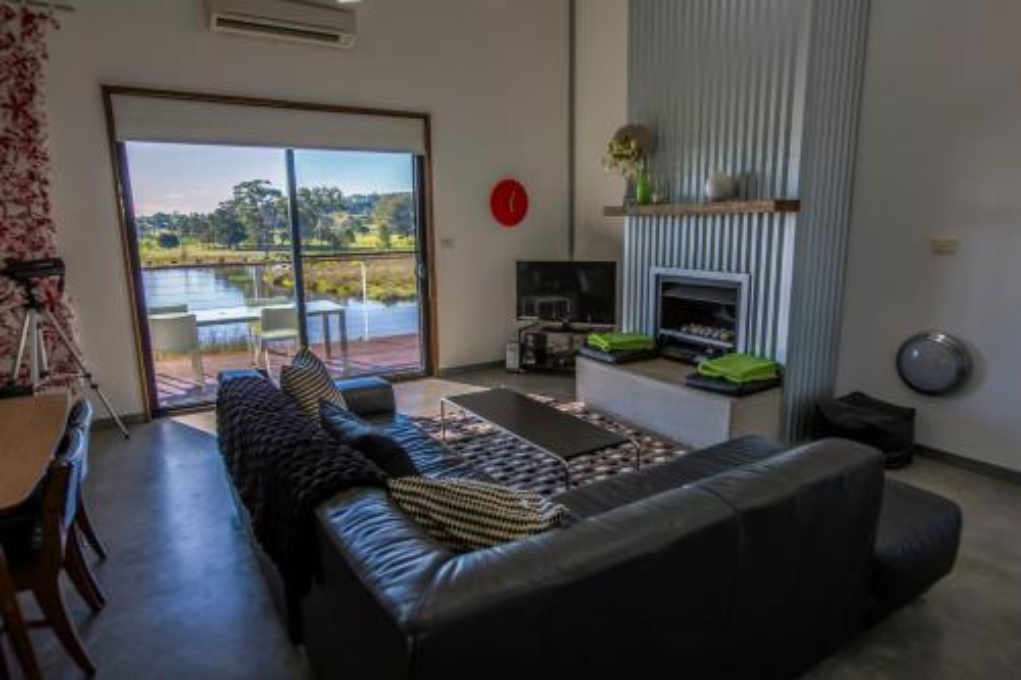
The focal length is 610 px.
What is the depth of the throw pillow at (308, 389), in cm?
279.5
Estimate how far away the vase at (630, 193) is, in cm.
468.8
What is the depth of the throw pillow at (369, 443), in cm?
195.4
